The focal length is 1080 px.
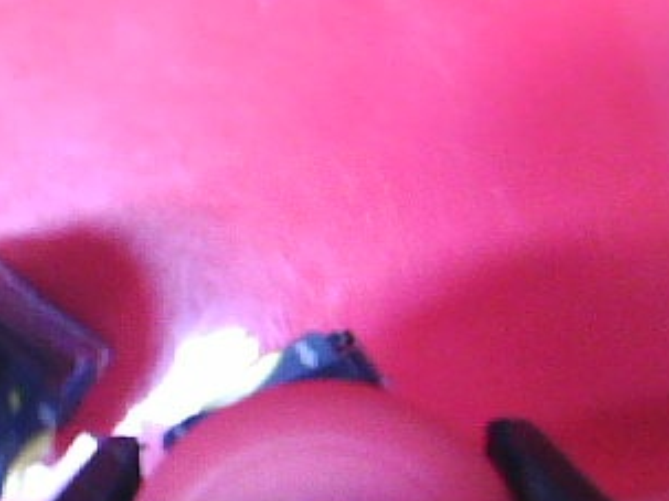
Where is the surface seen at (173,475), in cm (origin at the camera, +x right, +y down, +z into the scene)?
(-1.4, 1.9, 9.3)

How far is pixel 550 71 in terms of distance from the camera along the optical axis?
20.8 centimetres

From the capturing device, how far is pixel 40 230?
21.2 centimetres

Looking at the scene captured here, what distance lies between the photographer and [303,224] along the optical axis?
0.21m

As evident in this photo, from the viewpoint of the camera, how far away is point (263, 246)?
210 mm

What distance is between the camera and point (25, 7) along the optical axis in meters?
0.21

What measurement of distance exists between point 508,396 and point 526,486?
10.8cm

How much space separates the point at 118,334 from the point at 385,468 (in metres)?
0.13

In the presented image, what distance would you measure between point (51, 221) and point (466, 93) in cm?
8.5

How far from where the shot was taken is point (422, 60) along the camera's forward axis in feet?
0.69

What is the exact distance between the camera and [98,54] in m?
0.21

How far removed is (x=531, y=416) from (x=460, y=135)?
55mm

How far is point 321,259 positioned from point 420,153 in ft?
0.09

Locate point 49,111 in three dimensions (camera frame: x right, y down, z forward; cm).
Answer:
(-5.6, -2.8, 21.3)

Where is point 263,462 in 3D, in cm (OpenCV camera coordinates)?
(-0.6, 1.8, 9.1)

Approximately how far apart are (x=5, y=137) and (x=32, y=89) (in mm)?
11

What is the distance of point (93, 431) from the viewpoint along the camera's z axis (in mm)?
211

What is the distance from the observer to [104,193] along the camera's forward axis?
21.2cm
